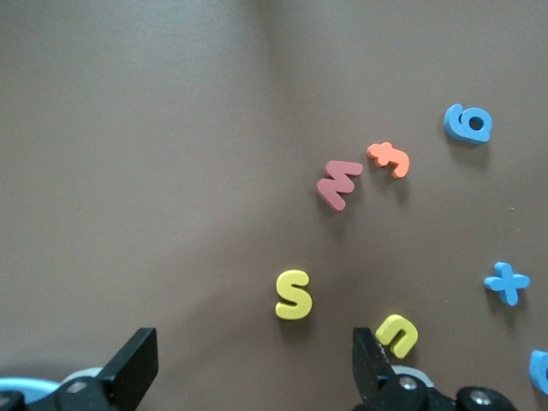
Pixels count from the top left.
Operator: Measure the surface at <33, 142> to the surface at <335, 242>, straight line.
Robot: 0.214 m.
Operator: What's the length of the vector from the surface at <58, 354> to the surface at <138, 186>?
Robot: 0.121 m.
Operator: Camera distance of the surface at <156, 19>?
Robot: 0.229 m.
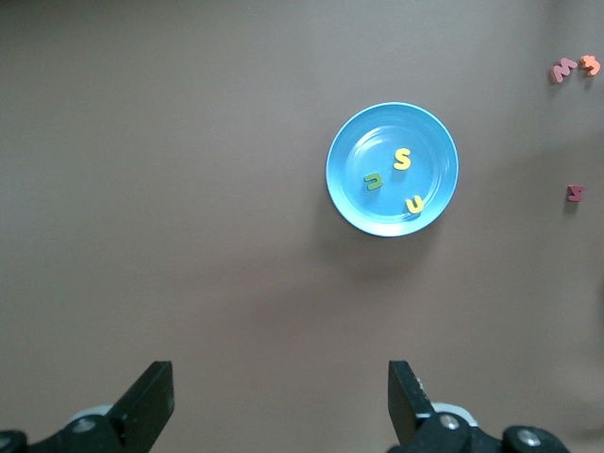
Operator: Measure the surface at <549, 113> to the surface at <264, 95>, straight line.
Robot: 0.435 m.
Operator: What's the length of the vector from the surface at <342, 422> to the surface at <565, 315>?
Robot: 0.419 m.
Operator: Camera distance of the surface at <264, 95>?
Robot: 0.547 m.
